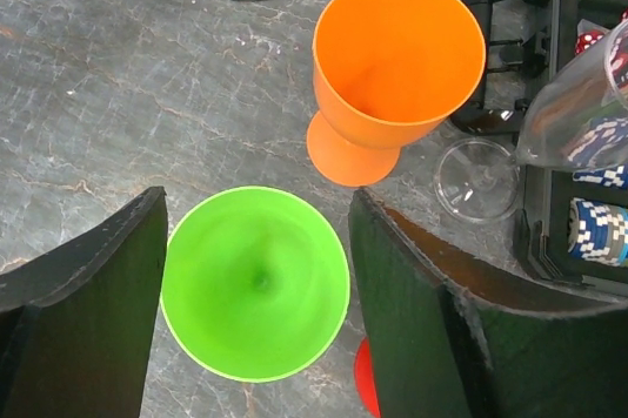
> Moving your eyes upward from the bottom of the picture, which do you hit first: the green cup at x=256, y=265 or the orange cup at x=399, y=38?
The green cup.
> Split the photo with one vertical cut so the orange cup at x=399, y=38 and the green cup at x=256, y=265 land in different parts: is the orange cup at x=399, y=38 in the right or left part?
Right.
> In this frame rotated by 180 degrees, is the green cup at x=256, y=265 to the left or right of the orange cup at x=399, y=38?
Right.
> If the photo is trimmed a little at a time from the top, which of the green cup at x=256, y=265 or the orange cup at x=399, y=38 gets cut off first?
The orange cup.
